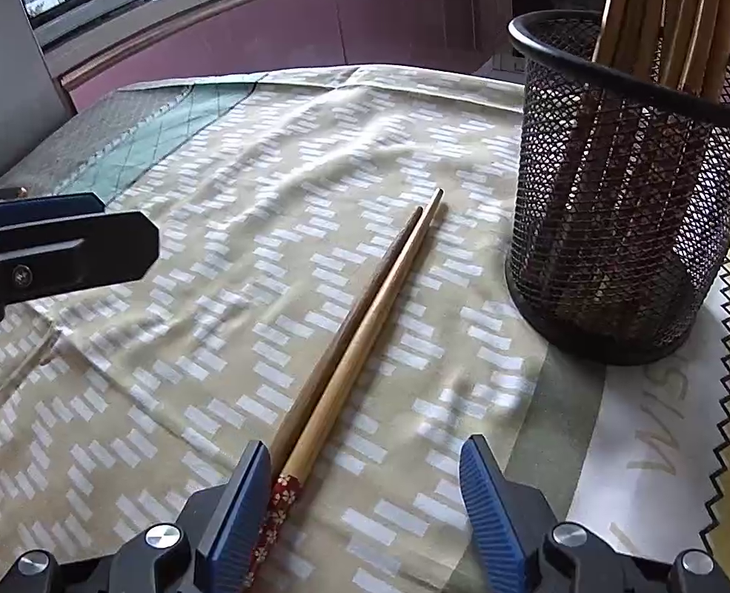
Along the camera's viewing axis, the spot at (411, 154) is 9.6 inches out.
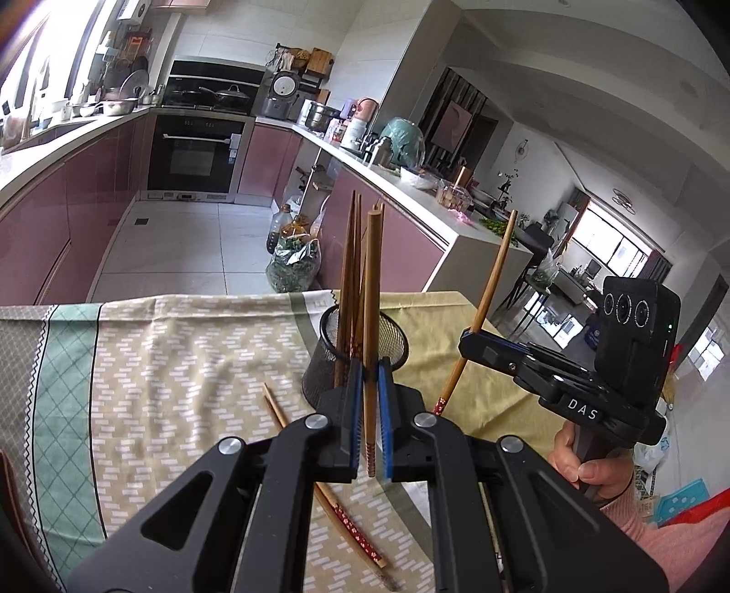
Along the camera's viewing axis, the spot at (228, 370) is 10.9 inches out.
